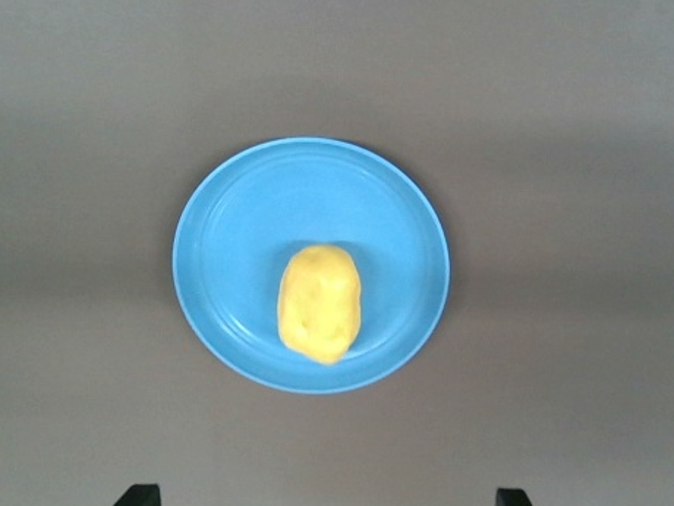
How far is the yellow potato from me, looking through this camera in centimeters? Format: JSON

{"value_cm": 38.7}

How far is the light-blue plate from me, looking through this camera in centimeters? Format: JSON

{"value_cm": 40.2}

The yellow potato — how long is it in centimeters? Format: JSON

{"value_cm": 8.2}

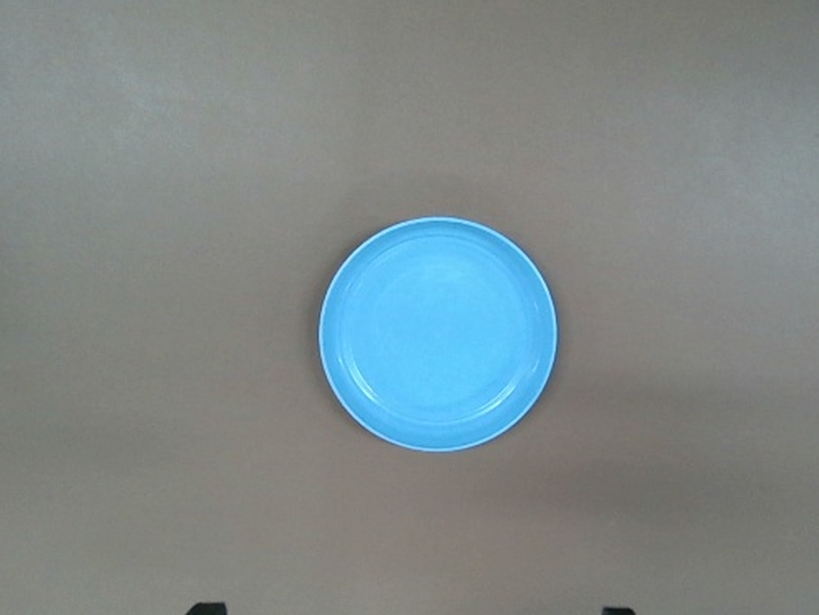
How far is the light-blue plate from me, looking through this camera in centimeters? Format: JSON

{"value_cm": 54.1}

